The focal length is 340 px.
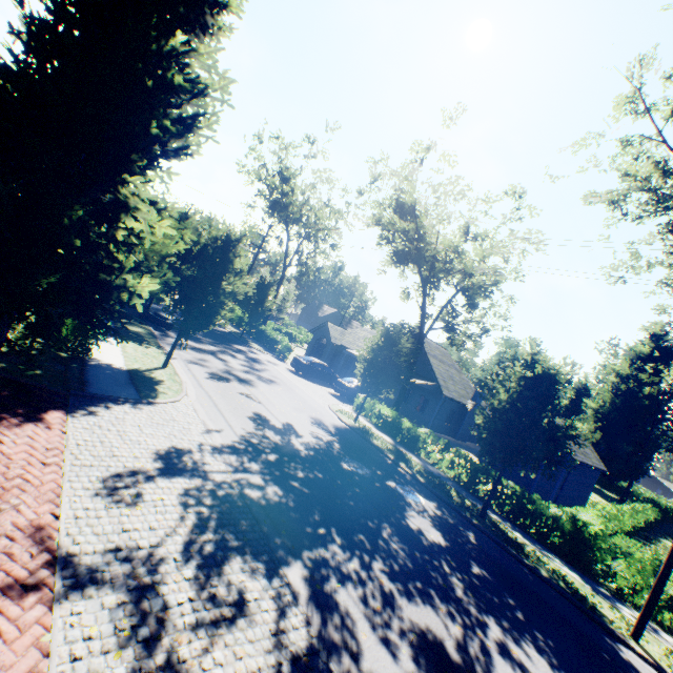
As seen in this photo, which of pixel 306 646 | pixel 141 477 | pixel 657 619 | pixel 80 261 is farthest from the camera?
pixel 657 619

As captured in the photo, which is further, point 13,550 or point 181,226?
point 181,226

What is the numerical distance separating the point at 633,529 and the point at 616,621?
20.9m

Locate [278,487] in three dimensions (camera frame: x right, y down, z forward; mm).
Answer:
(-1489, 3850, 8586)

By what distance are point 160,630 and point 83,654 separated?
2.55 feet

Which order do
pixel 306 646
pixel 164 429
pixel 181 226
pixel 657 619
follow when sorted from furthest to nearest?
pixel 657 619 > pixel 181 226 > pixel 164 429 > pixel 306 646

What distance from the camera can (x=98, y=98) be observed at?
6844 millimetres

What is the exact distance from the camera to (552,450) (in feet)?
41.5

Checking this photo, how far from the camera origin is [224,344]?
82.5 feet

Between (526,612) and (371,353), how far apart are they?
11.9 metres

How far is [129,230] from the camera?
8859 millimetres

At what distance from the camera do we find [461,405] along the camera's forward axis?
31734mm

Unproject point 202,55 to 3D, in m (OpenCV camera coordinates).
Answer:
(-3.23, -6.78, 8.11)

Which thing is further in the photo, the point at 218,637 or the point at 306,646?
the point at 306,646

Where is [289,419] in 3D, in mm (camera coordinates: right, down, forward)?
(-2035, 3590, 14633)

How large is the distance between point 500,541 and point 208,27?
17.7 m

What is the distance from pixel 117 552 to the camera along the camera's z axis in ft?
15.8

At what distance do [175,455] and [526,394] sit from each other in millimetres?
11906

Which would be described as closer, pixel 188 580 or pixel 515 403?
pixel 188 580

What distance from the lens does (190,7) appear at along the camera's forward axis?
8.36 m

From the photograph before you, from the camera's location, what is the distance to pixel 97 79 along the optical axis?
773 cm

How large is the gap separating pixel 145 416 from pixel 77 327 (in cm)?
398

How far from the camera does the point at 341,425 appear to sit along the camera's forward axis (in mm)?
17719
